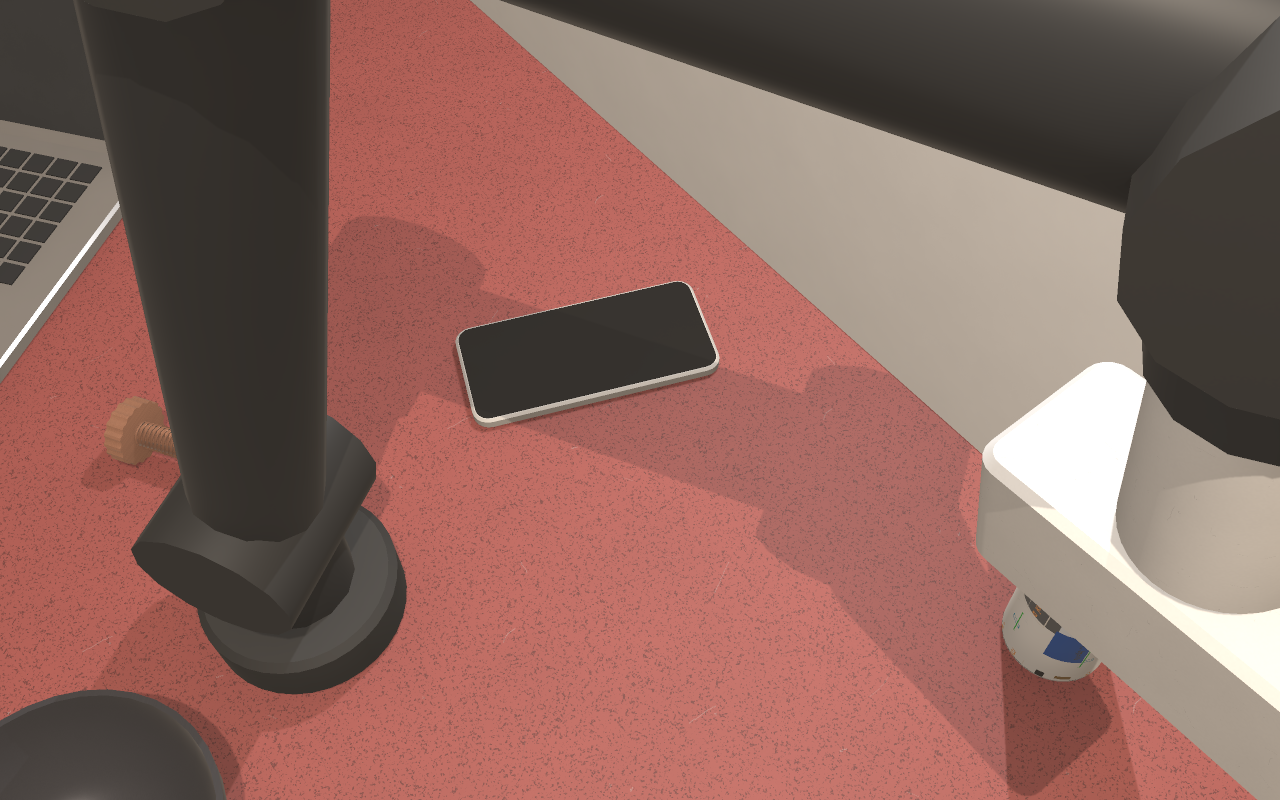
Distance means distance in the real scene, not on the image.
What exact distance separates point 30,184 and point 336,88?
222 mm

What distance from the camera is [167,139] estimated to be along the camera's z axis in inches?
11.87

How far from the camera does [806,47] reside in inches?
8.34

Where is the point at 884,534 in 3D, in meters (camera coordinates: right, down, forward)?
(0.136, 0.075, 0.665)

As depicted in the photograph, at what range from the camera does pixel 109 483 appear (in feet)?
2.282

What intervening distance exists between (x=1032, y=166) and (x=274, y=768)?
0.509 metres

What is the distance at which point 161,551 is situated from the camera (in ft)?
1.717

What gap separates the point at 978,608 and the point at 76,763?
0.462 meters

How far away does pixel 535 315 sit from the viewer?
0.751 m

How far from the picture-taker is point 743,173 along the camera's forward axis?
41.36 inches

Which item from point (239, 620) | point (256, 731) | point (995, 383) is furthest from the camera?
point (995, 383)

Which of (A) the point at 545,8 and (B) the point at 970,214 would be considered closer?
(A) the point at 545,8

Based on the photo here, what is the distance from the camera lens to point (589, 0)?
0.728ft

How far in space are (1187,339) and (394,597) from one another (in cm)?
47.4

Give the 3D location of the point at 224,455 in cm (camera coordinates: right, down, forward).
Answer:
(-15.7, 2.1, 45.0)

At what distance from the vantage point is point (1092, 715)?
1.977 ft

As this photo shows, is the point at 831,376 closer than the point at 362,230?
Yes
